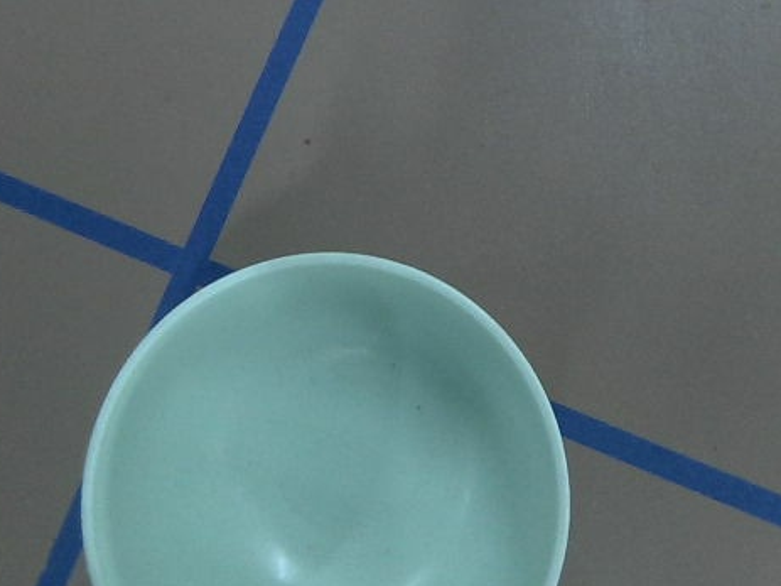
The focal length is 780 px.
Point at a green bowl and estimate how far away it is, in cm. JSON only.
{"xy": [328, 443], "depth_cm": 24.5}
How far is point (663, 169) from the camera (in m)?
0.26
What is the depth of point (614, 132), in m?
0.26
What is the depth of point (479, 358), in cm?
21.4
